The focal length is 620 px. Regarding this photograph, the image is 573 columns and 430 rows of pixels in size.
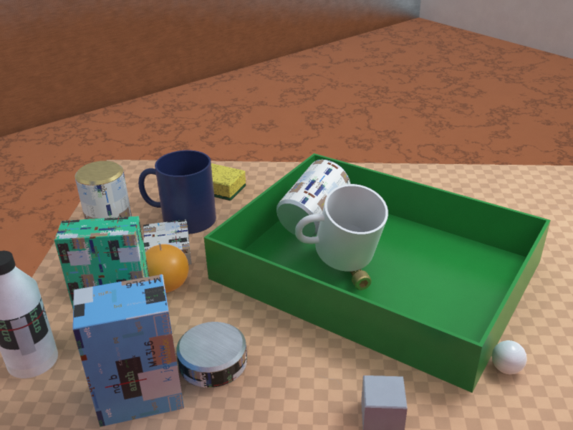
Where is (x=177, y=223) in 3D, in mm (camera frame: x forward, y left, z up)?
(990, 173, -13)

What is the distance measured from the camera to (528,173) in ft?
3.818

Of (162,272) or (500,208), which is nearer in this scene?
(162,272)

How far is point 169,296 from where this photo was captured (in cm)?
88.8

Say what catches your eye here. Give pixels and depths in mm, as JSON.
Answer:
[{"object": "can", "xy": [212, 355], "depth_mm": 743}, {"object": "box", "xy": [127, 349], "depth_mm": 651}, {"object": "mug", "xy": [183, 190], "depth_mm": 972}]

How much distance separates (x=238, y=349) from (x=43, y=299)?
1.058 ft

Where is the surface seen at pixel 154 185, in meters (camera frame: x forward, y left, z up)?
(1.151, 0.244, 0.054)

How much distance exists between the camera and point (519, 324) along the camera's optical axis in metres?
0.828

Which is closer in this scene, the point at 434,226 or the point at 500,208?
the point at 500,208

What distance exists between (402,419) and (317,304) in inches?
7.64

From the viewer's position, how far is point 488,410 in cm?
71.1

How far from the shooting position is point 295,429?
0.694 meters

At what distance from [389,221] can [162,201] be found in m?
0.372

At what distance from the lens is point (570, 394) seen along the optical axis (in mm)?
728

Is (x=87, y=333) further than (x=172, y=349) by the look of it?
No

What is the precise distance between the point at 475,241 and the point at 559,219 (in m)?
0.169

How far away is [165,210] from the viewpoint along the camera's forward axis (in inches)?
39.64

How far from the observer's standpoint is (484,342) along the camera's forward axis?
0.698 meters
